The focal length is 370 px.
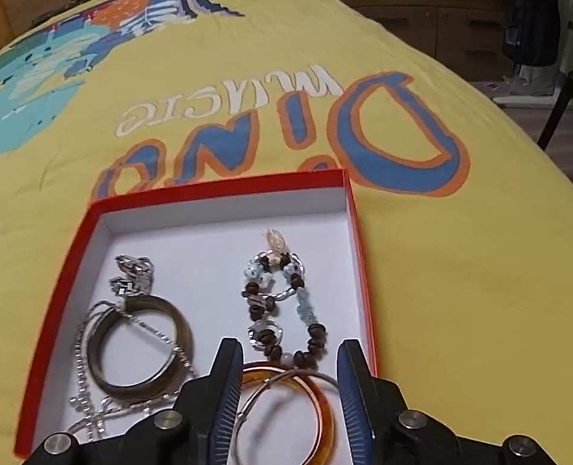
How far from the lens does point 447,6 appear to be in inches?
49.28

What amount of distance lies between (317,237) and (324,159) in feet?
0.27

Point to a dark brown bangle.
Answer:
(137, 392)

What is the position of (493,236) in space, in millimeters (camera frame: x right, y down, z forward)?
(151, 1, 242)

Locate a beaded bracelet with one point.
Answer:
(316, 332)

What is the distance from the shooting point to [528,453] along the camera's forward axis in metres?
0.06

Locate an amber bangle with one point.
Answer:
[324,421]

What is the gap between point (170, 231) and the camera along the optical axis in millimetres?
283

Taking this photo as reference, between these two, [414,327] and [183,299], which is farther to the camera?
[183,299]

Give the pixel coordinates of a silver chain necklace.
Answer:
(88, 403)

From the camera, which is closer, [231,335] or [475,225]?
[231,335]

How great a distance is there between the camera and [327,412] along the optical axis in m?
0.17

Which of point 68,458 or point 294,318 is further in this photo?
point 294,318

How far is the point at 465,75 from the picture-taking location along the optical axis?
148.1 centimetres

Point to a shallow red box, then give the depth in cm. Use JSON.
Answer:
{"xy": [220, 185], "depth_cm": 26.4}

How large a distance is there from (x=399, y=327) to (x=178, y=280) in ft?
0.49

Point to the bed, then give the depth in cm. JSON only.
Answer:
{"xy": [490, 325], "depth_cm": 19.7}

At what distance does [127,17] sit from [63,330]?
3.933 ft

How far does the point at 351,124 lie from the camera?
350mm

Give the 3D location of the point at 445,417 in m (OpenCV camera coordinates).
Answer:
(0.084, 0.096, 0.165)

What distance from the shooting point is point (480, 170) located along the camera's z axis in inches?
11.55

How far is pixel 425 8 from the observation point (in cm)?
126.5

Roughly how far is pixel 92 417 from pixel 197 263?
0.428 ft
